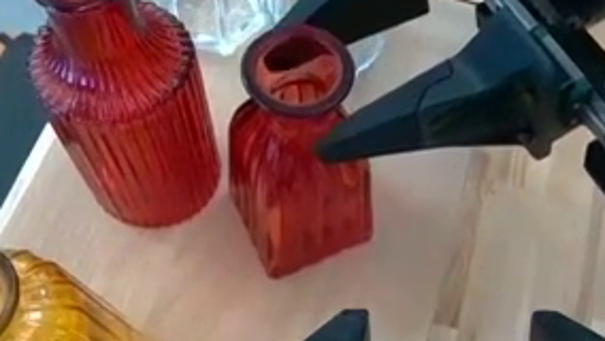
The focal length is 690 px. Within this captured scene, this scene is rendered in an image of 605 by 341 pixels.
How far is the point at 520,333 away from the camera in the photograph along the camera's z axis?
1.448 ft

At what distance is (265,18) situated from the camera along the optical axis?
0.376 meters

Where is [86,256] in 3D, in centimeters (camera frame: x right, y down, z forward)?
(-9.4, 3.9, 31.8)

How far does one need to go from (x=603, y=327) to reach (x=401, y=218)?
212 mm

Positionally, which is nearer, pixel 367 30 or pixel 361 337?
pixel 361 337

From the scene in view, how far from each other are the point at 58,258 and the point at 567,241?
13.15 inches

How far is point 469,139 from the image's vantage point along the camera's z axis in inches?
9.15

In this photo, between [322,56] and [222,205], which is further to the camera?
[222,205]

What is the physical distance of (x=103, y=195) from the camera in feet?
1.008

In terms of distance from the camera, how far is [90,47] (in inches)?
9.46

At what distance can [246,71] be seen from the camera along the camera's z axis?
236mm

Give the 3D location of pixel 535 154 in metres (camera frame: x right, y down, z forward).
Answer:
(0.081, -0.006, 0.231)

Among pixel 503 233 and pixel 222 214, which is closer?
pixel 222 214

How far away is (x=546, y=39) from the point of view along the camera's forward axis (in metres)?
0.209

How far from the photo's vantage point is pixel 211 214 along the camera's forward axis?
32.8 centimetres

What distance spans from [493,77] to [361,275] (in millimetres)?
132

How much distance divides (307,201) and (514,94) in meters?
0.094
